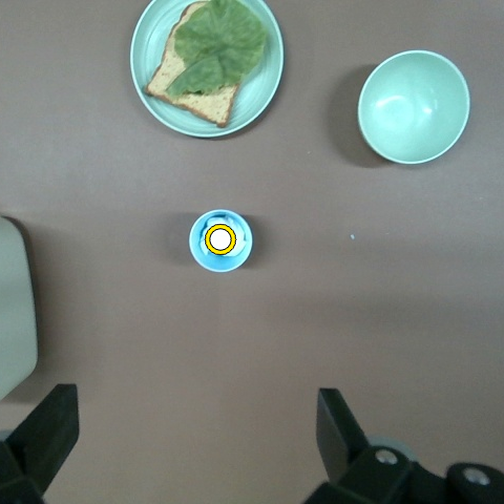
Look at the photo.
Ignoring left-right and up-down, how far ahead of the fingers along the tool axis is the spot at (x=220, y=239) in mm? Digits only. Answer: 389
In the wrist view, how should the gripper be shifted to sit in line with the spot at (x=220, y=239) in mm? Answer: right 6; up 51
